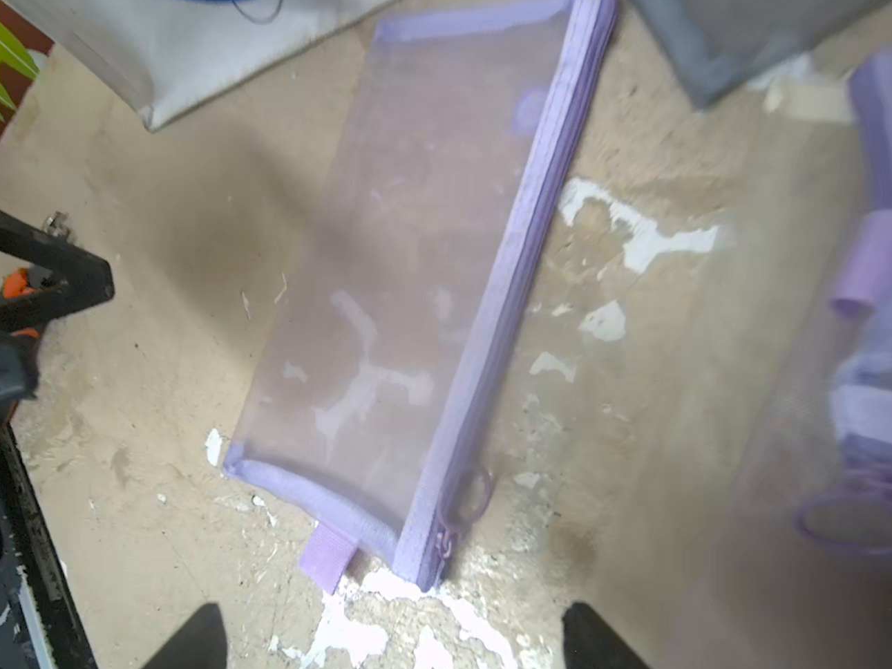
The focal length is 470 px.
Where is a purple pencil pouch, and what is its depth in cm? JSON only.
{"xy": [410, 279], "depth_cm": 20.7}
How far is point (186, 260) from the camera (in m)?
0.284
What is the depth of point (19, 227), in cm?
16.5
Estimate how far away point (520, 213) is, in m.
0.183
